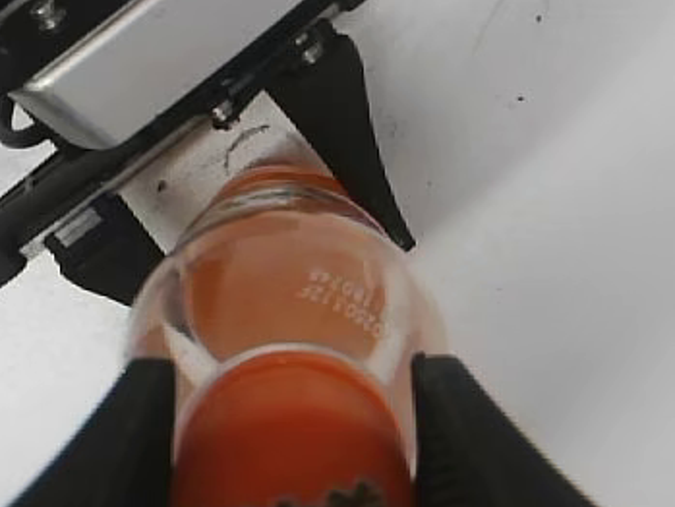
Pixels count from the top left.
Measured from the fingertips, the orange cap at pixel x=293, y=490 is 1.7 centimeters away.
